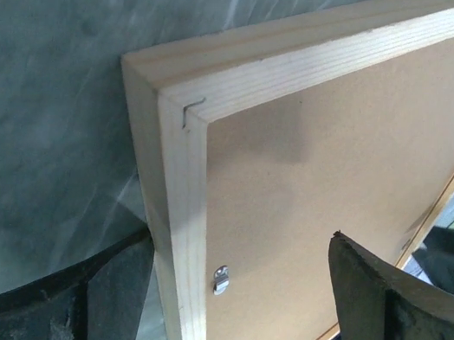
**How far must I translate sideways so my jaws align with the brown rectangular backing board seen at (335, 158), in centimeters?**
4.8 cm to the right

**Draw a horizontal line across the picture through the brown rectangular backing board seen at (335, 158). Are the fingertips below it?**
yes

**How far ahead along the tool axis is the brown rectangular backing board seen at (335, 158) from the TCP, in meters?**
0.059 m

